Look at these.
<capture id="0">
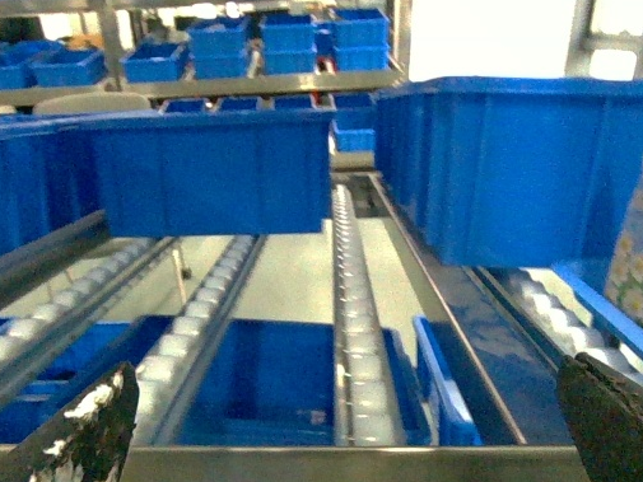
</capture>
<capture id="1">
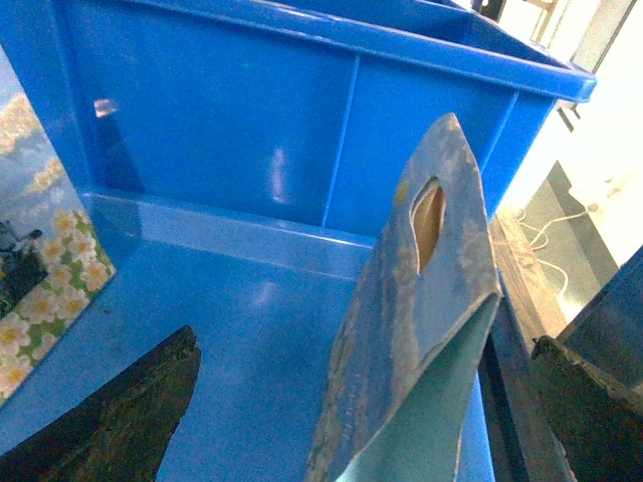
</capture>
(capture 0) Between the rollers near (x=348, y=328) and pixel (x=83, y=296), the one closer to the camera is the rollers near (x=348, y=328).
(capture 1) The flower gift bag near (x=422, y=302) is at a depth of 11.0 centimetres.
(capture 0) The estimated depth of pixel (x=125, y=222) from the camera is 74.4 centimetres.
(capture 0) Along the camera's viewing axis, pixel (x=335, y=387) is 37.4 centimetres out.
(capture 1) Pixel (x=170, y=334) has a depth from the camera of 25.7 centimetres.
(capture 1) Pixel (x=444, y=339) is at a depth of 8.5 centimetres.
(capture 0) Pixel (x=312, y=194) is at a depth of 73.3 centimetres.
